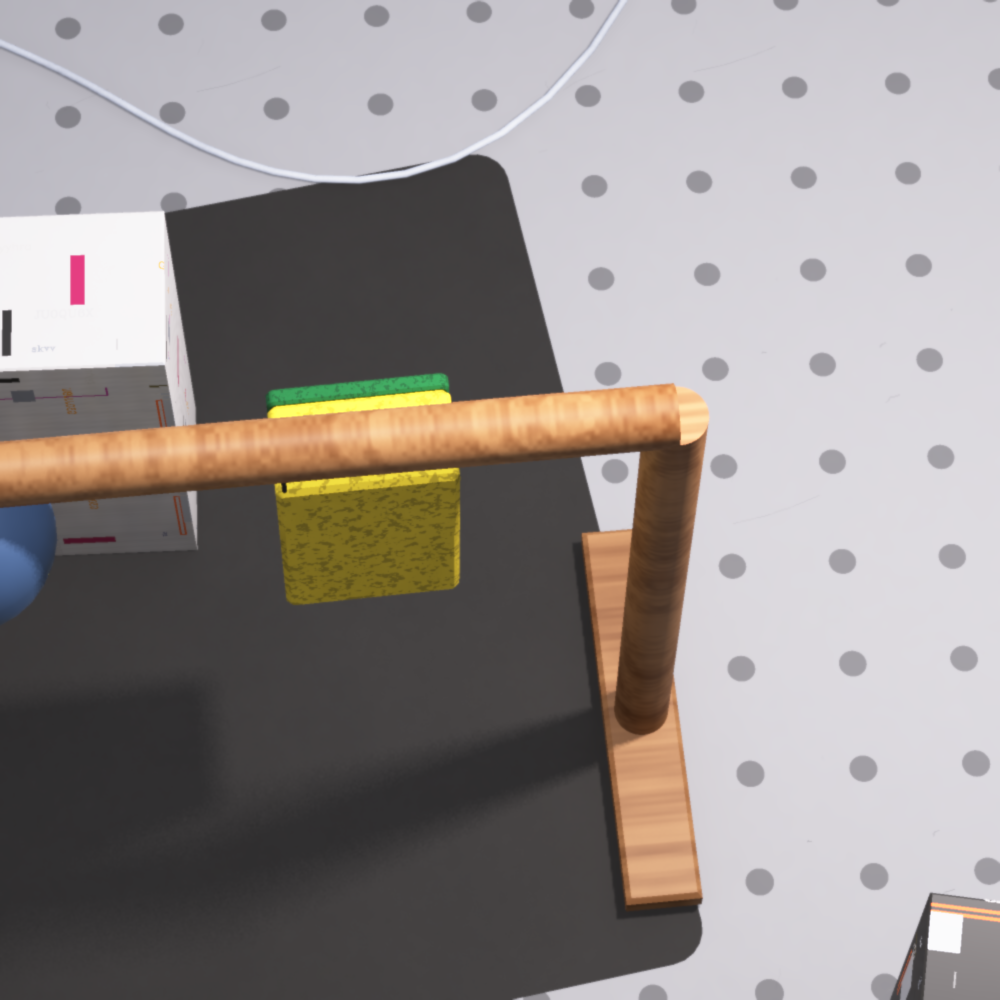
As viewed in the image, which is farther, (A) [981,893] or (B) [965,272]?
(B) [965,272]

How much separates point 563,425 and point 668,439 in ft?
0.116

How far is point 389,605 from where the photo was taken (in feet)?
4.720

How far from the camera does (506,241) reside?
1.510 metres

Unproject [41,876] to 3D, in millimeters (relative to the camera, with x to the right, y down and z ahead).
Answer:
(-181, 149, 1389)

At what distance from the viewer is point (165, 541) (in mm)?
1438

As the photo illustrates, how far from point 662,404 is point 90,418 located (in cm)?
27.4

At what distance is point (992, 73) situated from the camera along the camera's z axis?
60.91 inches

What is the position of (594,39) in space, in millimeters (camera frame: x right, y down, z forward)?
(42, -203, 1549)

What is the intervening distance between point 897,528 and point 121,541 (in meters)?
0.319

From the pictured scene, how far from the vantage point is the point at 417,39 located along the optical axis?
1552mm

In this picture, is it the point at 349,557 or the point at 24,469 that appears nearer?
the point at 24,469

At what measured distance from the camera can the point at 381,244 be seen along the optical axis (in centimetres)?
150.9

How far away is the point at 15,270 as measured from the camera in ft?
4.298

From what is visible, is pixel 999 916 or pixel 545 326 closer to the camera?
pixel 999 916

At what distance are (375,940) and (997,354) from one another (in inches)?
14.42

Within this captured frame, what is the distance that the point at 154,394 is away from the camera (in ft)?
4.319
